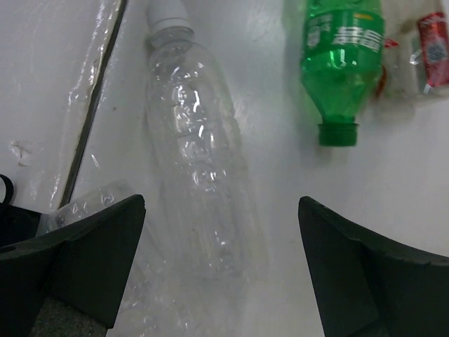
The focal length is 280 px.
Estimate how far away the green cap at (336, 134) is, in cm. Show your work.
Actual span ≈ 2.8 cm
Endpoints: (319, 134), (356, 134)
Span in pixels = 356 - 319 = 37 px
Depth = focal length × actual span / span in pixels = 280 × 2.8 / 37 = 21.2 cm
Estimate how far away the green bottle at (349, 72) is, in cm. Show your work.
Actual span ≈ 5.7 cm
Endpoints: (302, 69), (379, 75)
Span in pixels = √((379 - 302)² + (75 - 69)²) = 77 px
Depth = focal length × actual span / span in pixels = 280 × 5.7 / 77 = 20.7 cm
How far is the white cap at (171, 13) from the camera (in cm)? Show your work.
Actual span ≈ 3.0 cm
Endpoints: (146, 18), (186, 11)
Span in pixels = √((186 - 146)² + (18 - 11)²) = 41 px
Depth = focal length × actual span / span in pixels = 280 × 3.0 / 41 = 20.5 cm
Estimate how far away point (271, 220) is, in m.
0.24
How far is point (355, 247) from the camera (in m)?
0.08
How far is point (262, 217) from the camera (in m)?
0.24
